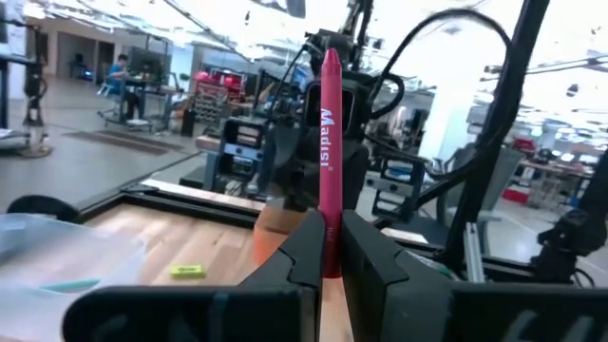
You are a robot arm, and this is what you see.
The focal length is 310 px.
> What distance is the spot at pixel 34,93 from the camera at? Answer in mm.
3457 millimeters
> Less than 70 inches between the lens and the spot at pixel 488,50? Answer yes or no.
No
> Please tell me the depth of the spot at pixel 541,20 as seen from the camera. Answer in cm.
56.2 centimeters
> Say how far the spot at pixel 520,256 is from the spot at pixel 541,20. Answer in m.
3.137 meters
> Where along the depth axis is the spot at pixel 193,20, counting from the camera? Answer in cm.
470.5 centimeters
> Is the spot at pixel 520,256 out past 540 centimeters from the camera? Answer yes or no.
No
